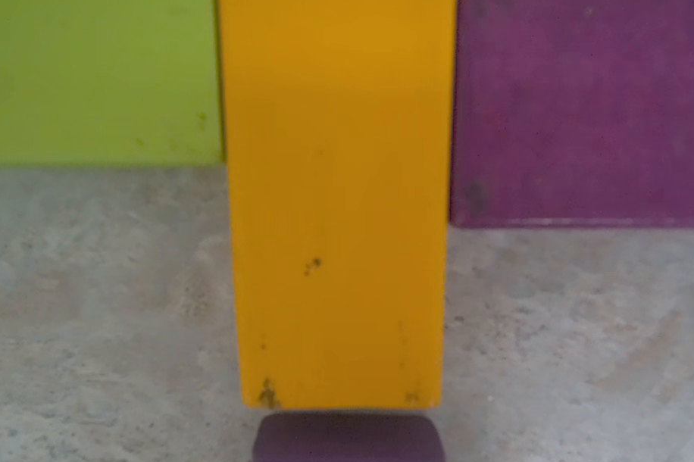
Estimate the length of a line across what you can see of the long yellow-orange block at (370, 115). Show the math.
Real size ≈ 2.8 cm
Edge pixels: (224, 115), (450, 115)
Size in pixels = 450 - 224 = 226 px
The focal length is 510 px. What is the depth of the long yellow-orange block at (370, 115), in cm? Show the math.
Distance from the camera = focal length · real size / size in pixels = 510 · 2.8 / 226 = 6.3 cm
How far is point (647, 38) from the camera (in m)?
0.062
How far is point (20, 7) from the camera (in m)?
0.062
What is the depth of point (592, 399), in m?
0.086
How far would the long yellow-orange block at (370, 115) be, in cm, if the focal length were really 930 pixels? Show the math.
Distance from the camera = focal length · real size / size in pixels = 930 · 2.8 / 226 = 11.5 cm
